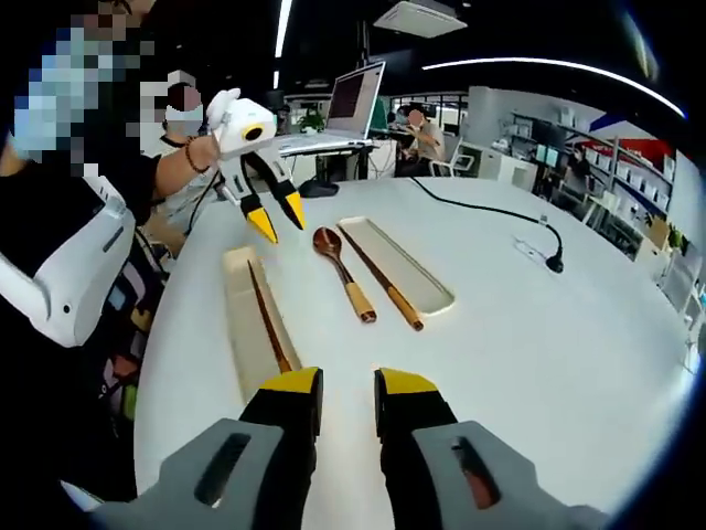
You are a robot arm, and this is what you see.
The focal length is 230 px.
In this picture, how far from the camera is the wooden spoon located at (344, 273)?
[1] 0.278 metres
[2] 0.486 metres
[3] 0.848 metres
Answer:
1
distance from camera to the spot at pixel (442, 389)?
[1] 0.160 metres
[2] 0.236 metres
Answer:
1
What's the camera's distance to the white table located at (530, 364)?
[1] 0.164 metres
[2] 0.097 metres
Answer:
1
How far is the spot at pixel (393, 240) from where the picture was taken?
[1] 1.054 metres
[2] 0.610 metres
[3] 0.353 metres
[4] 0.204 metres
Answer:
3
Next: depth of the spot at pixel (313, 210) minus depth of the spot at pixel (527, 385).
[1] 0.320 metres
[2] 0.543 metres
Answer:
1
